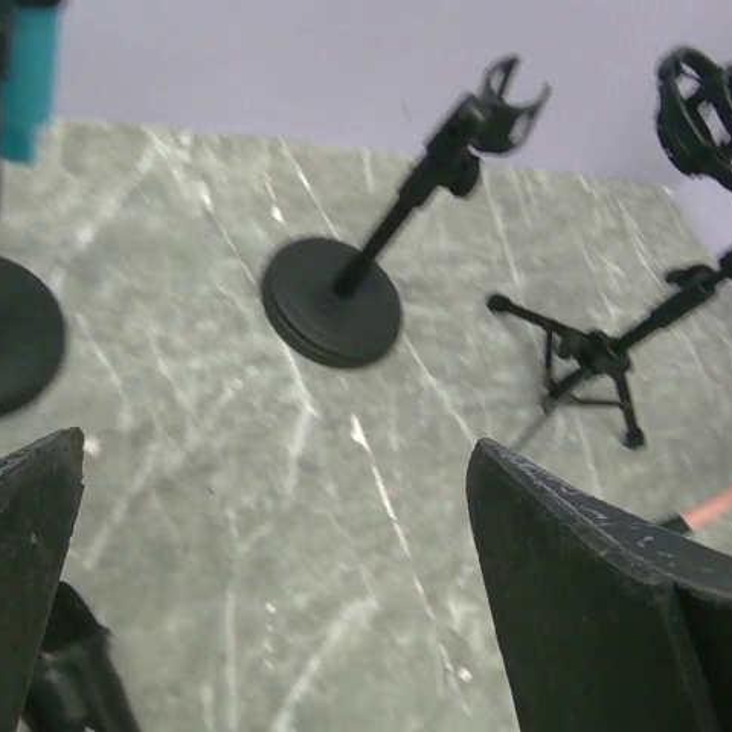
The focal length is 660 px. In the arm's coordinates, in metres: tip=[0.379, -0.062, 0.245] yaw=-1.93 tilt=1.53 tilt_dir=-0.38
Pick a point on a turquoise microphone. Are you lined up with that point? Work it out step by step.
Turquoise microphone: at (34, 38)
Spot straight below the gripper: (109, 663)
Offset right in the image: about -0.094 m
Offset up in the image: about 0.185 m
Image right, in the arm's axes = (cos(yaw), sin(yaw)) = (cos(-1.93), sin(-1.93)) = (-0.352, -0.936)
Image up, in the arm's axes = (-sin(yaw), cos(yaw)) = (0.936, -0.352)
Move = offset right * image right + offset up * image up = -0.094 * (-0.352, -0.936) + 0.185 * (0.936, -0.352) = (0.206, 0.023) m
New position = tip + move = (0.379, -0.062) + (0.206, 0.023) = (0.585, -0.039) m
Distance to move = sqrt(0.206^2 + 0.023^2) = 0.207 m
Lined up (within 0.02 m)? 0.207 >= 0.02, so no
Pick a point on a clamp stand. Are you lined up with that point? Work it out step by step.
Clamp stand: at (331, 301)
Spot straight below the gripper: (109, 663)
Offset right in the image: about 0.110 m
Offset up in the image: about 0.252 m
Image right, in the arm's axes = (cos(yaw), sin(yaw)) = (cos(-1.93), sin(-1.93)) = (-0.352, -0.936)
Image up, in the arm's axes = (-sin(yaw), cos(yaw)) = (0.936, -0.352)
Move = offset right * image right + offset up * image up = 0.110 * (-0.352, -0.936) + 0.252 * (0.936, -0.352) = (0.197, -0.192) m
New position = tip + move = (0.379, -0.062) + (0.197, -0.192) = (0.576, -0.254) m
Distance to move = sqrt(0.197^2 + (-0.192)^2) = 0.275 m
Lined up (within 0.02 m)? 0.275 >= 0.02, so no
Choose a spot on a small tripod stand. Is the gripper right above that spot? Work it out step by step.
Small tripod stand: at (731, 159)
Spot straight below the gripper: (109, 663)
Offset right in the image: about 0.275 m
Offset up in the image: about 0.253 m
Image right, in the arm's axes = (cos(yaw), sin(yaw)) = (cos(-1.93), sin(-1.93)) = (-0.352, -0.936)
Image up, in the arm's axes = (-sin(yaw), cos(yaw)) = (0.936, -0.352)
Move = offset right * image right + offset up * image up = 0.275 * (-0.352, -0.936) + 0.253 * (0.936, -0.352) = (0.140, -0.346) m
New position = tip + move = (0.379, -0.062) + (0.140, -0.346) = (0.519, -0.408) m
Distance to move = sqrt(0.140^2 + (-0.346)^2) = 0.373 m
Lined up (within 0.02 m)? 0.373 >= 0.02, so no
